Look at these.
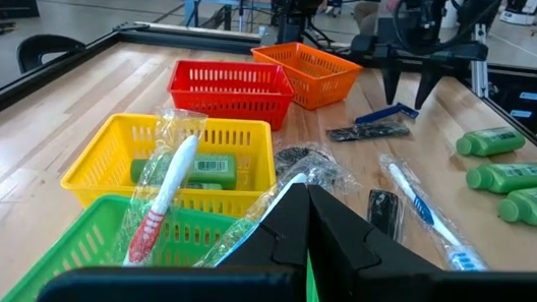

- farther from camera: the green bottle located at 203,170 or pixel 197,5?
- I'd go with pixel 197,5.
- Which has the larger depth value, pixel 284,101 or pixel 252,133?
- I think pixel 284,101.
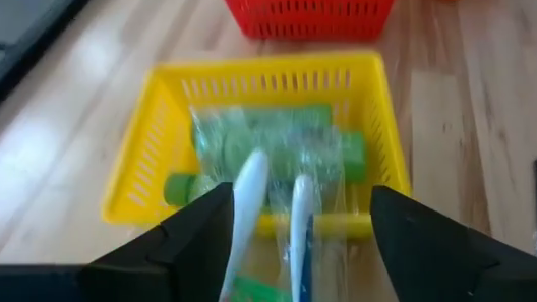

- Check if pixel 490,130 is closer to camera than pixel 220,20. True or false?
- True.
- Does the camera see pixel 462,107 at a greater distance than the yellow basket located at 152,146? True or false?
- True.
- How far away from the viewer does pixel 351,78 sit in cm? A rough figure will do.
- The camera is 21 centimetres from pixel 351,78.
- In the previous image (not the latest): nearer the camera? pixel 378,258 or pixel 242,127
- Pixel 378,258 is nearer.
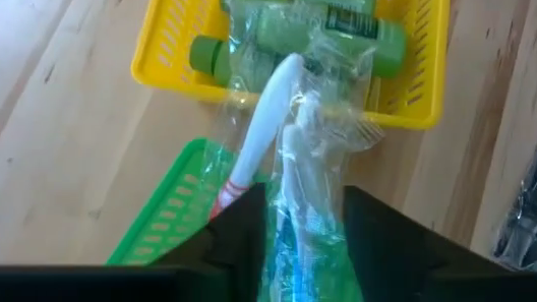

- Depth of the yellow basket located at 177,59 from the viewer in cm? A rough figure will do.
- About 19 centimetres from the camera.
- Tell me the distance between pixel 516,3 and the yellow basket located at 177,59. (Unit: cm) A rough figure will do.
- Somewhere around 23 centimetres.
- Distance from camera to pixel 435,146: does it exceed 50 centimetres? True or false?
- False.
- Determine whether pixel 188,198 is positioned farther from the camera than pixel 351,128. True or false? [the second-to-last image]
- False.
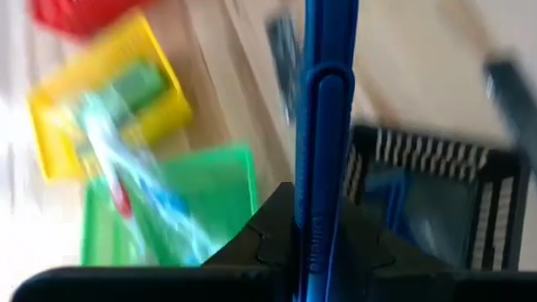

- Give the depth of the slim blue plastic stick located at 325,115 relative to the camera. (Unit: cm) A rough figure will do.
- Around 6 centimetres.
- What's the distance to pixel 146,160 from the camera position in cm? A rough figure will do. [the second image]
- 20 centimetres.
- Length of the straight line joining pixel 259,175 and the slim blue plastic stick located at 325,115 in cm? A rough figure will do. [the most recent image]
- The distance is about 25 centimetres.
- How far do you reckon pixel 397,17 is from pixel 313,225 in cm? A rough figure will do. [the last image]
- Roughly 31 centimetres.
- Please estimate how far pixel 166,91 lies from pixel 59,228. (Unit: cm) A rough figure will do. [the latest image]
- Roughly 19 centimetres.
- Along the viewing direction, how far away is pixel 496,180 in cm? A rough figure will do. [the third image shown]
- Roughly 20 centimetres from the viewpoint.
